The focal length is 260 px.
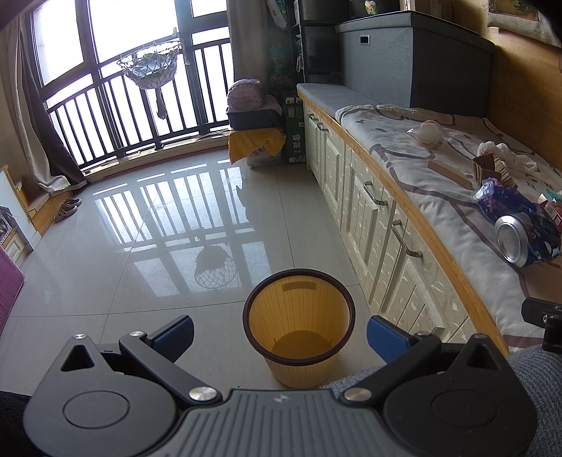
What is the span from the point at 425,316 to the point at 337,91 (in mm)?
1006

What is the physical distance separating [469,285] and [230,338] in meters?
0.71

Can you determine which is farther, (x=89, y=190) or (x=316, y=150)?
(x=89, y=190)

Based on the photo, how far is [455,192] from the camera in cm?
33.4

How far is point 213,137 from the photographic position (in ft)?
6.40

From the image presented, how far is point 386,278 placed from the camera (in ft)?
2.01

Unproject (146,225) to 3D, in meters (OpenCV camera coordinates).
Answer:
(-0.754, -0.177, 1.333)

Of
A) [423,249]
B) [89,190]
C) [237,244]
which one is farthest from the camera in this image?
[89,190]

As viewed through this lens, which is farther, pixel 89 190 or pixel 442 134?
pixel 89 190

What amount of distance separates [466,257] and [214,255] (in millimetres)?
980

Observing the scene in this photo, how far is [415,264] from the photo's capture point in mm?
454

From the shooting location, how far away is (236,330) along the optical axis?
2.720 ft

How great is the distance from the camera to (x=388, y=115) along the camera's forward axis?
618 mm

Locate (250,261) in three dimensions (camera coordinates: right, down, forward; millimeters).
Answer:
(-121, 20, 1051)

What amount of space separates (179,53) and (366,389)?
2.28 meters

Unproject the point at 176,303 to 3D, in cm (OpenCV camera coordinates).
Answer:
(-39.0, 17.8, 92.5)

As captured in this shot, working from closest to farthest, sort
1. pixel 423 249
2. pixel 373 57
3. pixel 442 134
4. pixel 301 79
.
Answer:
pixel 423 249 < pixel 442 134 < pixel 373 57 < pixel 301 79

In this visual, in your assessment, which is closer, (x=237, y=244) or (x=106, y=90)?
(x=237, y=244)

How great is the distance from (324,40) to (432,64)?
782 mm

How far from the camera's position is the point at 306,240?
110.8cm

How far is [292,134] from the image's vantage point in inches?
58.72

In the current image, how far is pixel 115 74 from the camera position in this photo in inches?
56.59

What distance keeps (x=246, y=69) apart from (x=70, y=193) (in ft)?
6.17
